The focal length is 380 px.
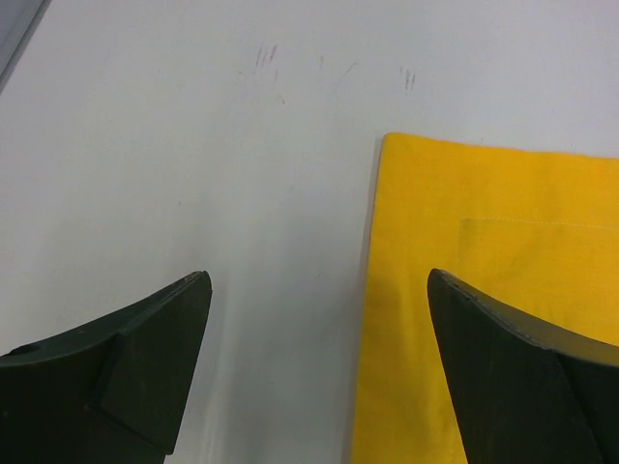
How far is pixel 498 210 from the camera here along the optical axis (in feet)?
0.643

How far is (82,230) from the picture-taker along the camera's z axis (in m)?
0.199

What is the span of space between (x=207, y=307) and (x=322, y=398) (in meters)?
0.065

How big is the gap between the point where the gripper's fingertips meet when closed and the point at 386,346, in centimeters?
5.1

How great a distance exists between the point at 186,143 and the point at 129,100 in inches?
2.10

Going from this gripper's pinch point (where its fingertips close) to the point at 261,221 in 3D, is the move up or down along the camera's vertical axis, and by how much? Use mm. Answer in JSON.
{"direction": "up", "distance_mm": 25}

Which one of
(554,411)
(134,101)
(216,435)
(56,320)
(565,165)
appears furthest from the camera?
(134,101)

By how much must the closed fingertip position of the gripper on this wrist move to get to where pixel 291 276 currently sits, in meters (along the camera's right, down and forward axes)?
(-0.012, 0.003, 0.037)

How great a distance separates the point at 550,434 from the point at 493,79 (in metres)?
0.221

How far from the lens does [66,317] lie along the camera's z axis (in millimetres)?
181

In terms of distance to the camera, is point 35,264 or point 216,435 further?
point 35,264

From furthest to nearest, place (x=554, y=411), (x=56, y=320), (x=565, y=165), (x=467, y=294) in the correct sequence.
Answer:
(x=565, y=165)
(x=56, y=320)
(x=467, y=294)
(x=554, y=411)

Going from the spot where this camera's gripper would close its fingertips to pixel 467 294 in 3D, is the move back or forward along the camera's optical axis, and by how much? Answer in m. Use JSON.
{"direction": "back", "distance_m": 0.035}

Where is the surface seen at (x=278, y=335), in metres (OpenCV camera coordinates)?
(-0.017, 0.048, 0.175)

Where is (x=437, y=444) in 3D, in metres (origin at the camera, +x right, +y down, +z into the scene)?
(0.051, 0.088, 0.155)

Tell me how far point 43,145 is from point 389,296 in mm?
217

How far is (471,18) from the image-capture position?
0.256 m

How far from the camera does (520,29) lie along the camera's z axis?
0.822 ft

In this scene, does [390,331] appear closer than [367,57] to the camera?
Yes

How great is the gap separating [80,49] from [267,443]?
0.271m

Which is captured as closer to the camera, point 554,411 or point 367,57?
point 554,411

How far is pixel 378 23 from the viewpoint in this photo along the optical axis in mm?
256

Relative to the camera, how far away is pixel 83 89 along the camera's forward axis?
23.8 cm

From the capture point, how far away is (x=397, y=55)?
24.3 centimetres

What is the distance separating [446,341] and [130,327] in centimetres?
9.8

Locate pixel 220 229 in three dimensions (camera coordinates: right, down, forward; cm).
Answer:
(-4.9, -0.2, 19.7)

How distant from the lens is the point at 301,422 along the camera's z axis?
16.0cm
